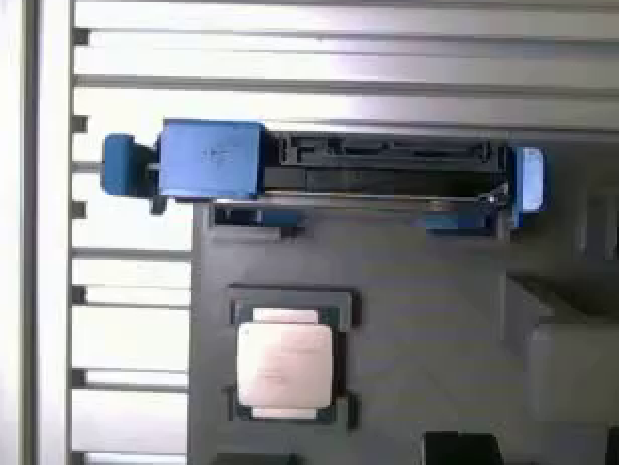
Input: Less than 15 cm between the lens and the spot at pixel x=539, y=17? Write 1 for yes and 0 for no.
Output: 0
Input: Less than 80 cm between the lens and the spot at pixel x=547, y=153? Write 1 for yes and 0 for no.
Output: 1
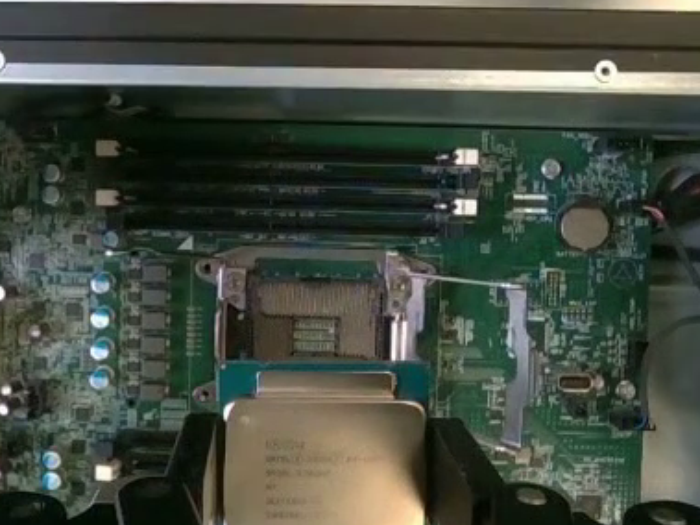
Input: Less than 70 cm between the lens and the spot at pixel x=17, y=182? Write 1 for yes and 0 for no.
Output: 1
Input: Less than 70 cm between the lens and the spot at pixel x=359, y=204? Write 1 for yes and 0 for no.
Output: 1
